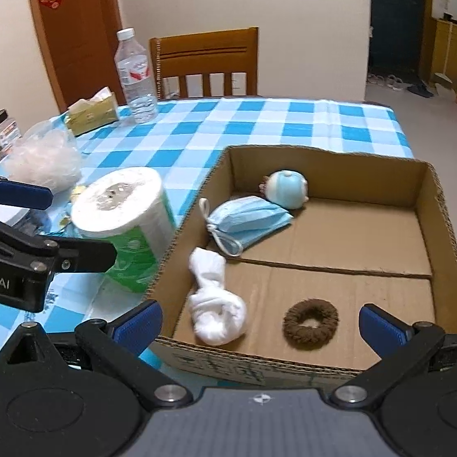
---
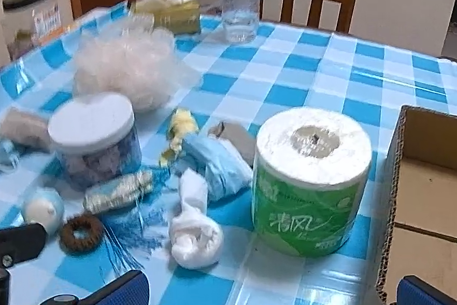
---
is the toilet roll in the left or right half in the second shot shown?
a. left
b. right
b
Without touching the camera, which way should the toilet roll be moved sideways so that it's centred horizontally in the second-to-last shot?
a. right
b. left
a
